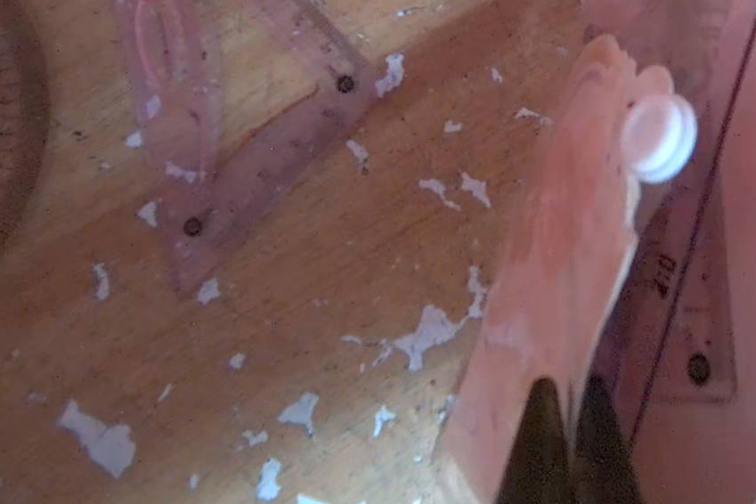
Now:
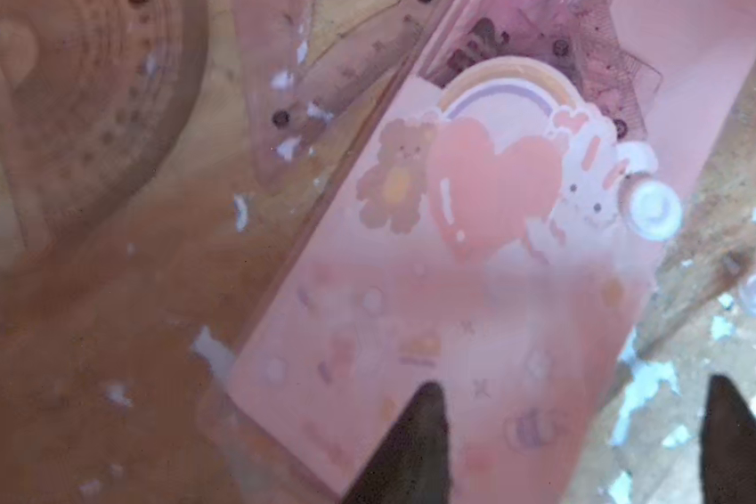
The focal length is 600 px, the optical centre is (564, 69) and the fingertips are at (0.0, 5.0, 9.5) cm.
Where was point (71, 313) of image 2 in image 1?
out of view
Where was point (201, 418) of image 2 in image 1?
[75, 490]
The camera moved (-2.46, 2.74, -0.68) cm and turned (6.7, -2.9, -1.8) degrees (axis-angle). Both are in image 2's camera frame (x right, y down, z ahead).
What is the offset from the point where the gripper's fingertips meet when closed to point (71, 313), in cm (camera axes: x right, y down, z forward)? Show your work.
Same point in image 1: out of view, so can't triangulate
Depth ≈ 14.0 cm
Right of the camera ≈ -11.6 cm
Down from the camera ≈ 5.4 cm
From the fingertips = (right, down, depth) - fingertips = (-11.6, 5.4, 14.0) - (0.0, 5.0, 9.5) = (-11.6, 0.4, 4.5) cm
Would the fingertips close on that exact spot? no
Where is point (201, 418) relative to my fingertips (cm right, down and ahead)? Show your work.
Same point in image 1: (75, 490)
Lens distortion: small
Corrected for the turn = (75, 490) rotated by (-6.7, 2.9, 1.8) degrees = (67, 567)
Disparity in y = 567 - 418 = 149 px
Pixels from centre = 567 - 69 = 498 px
Depth = (focal length · move down - pixels from centre · move ahead) / disparity = (600 · 2.74 - 498 · (-0.68)) / 149 = (1644 - (-338.64)) / 149 = 1982.64 / 149 = 13.3 cm
Right of the camera ≈ -8.1 cm
Down from the camera ≈ 7.3 cm
From the fingertips = (right, down, depth) - fingertips = (-8.1, 7.3, 13.3) - (0.0, 5.0, 9.5) = (-8.1, 2.3, 3.8) cm
Would the fingertips close on that exact spot? no
